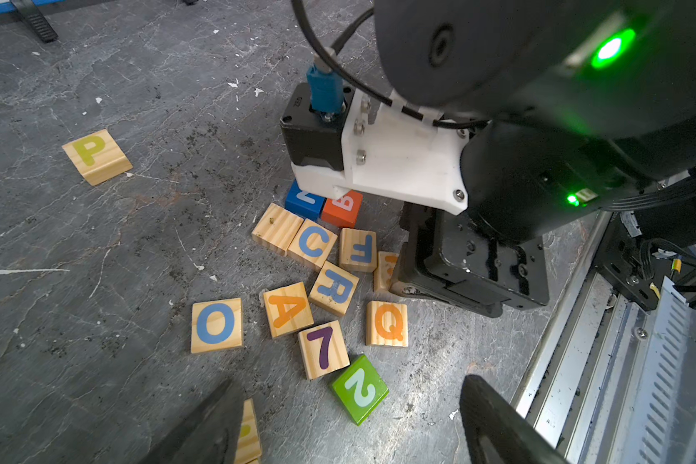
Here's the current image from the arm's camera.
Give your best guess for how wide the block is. ~0.030 meters
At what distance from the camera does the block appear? ~0.196 meters
